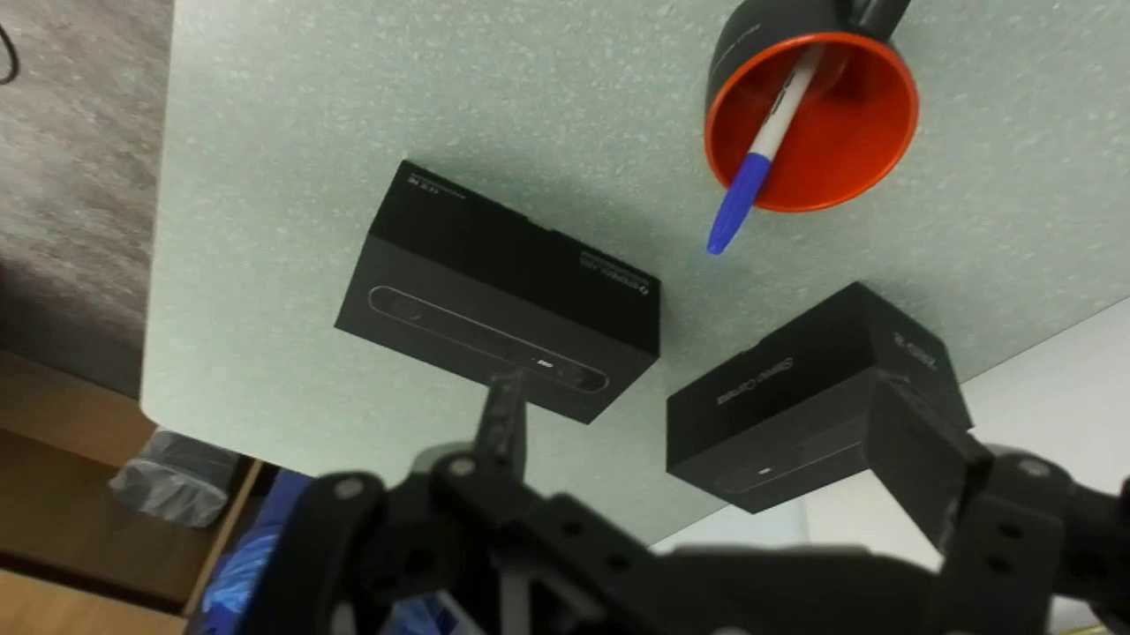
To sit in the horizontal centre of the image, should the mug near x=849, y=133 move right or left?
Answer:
left
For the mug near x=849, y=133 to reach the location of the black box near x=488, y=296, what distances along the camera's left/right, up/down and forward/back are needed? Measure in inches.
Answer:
left 7.5 inches / down 3.1 inches / forward 3.3 inches
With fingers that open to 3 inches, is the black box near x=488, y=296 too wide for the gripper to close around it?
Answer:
yes
